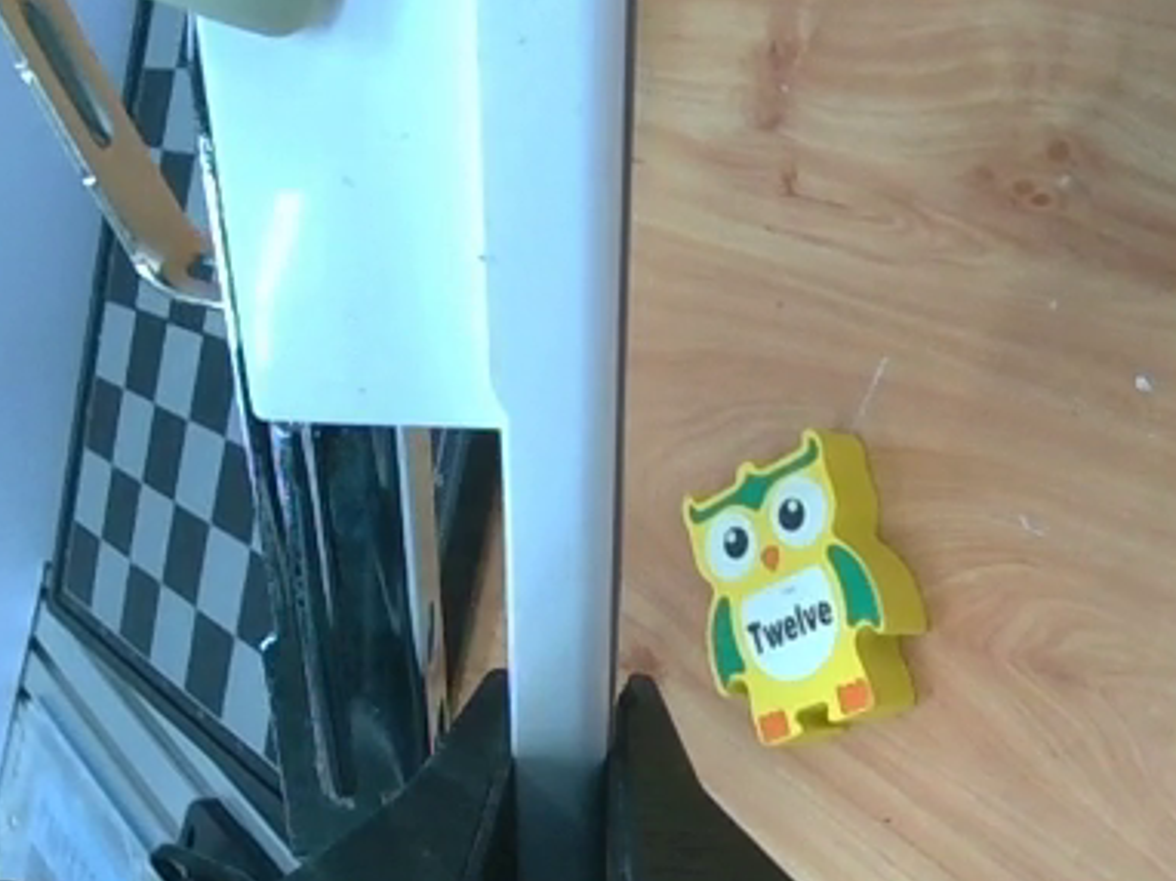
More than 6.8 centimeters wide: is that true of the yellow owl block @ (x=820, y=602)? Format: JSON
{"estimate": false}
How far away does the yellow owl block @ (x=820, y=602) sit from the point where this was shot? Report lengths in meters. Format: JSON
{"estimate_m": 0.317}
